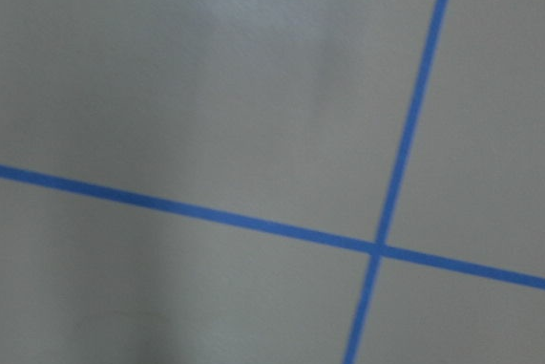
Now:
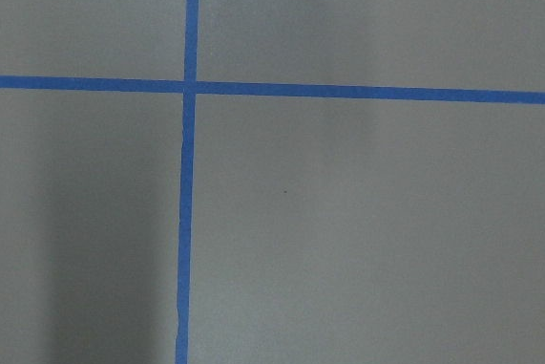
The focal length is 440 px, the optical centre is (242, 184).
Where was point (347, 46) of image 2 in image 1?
[530, 236]
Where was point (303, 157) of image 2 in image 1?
[466, 332]
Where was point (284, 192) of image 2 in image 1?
[443, 362]
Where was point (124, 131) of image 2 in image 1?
[306, 280]
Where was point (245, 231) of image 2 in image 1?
out of view
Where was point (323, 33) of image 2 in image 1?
[510, 220]
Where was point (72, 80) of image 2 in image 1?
[265, 222]
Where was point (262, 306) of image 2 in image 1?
out of view
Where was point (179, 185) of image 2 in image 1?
[347, 341]
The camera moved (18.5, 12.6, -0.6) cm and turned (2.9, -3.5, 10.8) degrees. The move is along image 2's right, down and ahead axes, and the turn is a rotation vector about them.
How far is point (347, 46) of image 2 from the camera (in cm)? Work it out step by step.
Same point in image 1: (530, 236)
Lens distortion: small
Without the rotation = (530, 236) rotated by (-2.9, 3.5, -10.8) degrees = (578, 201)
Disparity in x = 578 - 347 = 231 px
Pixels from centre = 578 - 242 = 336 px
Depth = (focal length * move right - pixels from centre * move ahead) / disparity = (440 * 18.5 - 336 * (-0.6)) / 231 = (8140 - (-201.6)) / 231 = 8341.6 / 231 = 36.1 cm
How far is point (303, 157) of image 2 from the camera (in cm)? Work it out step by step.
Same point in image 1: (466, 332)
Lens distortion: small
Without the rotation = (466, 332) rotated by (-2.9, 3.5, -10.8) degrees = (533, 313)
Disparity in x = 533 - 303 = 230 px
Pixels from centre = 533 - 242 = 291 px
Depth = (focal length * move right - pixels from centre * move ahead) / disparity = (440 * 18.5 - 291 * (-0.6)) / 230 = (8140 - (-174.6)) / 230 = 8314.6 / 230 = 36.2 cm
